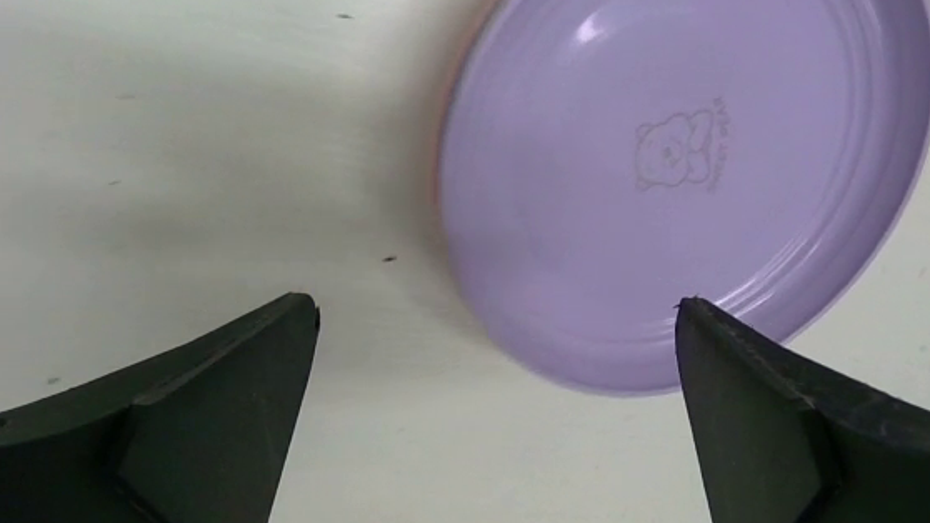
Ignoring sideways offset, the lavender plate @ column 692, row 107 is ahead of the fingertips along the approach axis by 4.8 in.
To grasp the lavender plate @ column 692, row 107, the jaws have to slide right.
